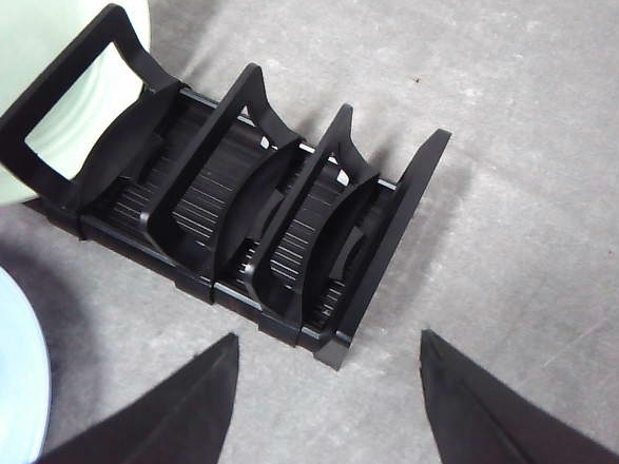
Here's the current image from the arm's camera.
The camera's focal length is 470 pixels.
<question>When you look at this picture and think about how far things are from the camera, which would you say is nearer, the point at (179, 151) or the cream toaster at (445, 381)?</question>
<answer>Not found</answer>
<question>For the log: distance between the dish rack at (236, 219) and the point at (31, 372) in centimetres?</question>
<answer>About 12.7 centimetres</answer>
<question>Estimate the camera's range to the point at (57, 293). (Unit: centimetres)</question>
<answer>About 28.1 centimetres</answer>
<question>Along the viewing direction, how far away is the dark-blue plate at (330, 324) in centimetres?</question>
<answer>No dark-blue plate visible</answer>
